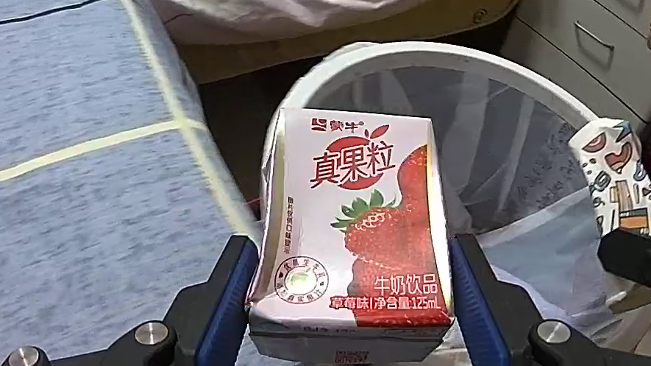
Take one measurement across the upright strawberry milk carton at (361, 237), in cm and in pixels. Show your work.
Physical size ≈ 4.8 cm
Opposite edges: (264, 234), (446, 241)
Size in the image = √((446 - 264)² + (241 - 234)²) = 182 px
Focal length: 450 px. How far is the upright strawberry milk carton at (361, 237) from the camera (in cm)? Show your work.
Distance from the camera = focal length · physical size / size in the image = 450 · 4.8 / 182 = 11.9 cm
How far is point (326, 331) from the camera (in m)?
0.099
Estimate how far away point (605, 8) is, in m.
0.760
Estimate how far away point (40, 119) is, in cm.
20.8
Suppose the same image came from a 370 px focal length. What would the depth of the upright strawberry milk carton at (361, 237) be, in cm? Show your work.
Distance from the camera = focal length · physical size / size in the image = 370 · 4.8 / 182 = 9.8 cm
